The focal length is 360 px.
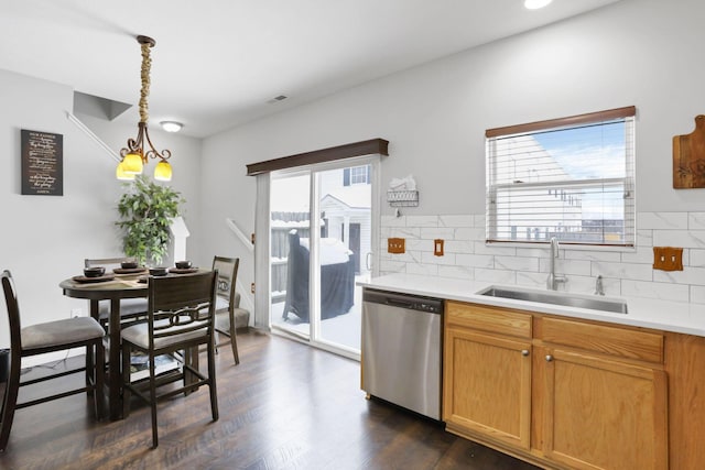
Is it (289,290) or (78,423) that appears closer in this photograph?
(78,423)

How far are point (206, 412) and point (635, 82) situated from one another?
3.43 metres

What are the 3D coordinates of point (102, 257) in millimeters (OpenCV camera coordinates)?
(-2690, 238, 3891)

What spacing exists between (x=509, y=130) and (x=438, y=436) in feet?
6.83

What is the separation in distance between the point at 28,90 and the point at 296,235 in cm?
283

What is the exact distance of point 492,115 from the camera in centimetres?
263

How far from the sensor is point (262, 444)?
213cm

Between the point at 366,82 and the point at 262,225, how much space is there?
6.88ft

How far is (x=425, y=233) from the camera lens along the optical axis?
297 centimetres

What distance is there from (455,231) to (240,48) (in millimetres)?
2186

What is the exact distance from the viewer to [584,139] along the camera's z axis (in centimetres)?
229

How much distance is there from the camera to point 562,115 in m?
2.35

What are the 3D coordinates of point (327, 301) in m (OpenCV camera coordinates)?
(-0.26, 0.70, 3.84)

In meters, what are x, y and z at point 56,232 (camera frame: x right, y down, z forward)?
(-2.89, -0.02, 3.53)

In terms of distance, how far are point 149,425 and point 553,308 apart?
2.54 meters

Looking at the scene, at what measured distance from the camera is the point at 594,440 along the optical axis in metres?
1.75

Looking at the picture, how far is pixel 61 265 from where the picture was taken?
11.6 ft

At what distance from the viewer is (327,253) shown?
12.6 ft

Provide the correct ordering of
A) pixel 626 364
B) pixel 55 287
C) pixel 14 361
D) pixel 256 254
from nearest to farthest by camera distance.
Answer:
pixel 626 364
pixel 14 361
pixel 55 287
pixel 256 254

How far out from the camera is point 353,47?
9.05 feet

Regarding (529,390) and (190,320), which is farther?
(190,320)

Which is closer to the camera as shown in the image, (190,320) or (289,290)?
(190,320)

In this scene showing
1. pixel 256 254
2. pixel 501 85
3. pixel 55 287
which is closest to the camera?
pixel 501 85
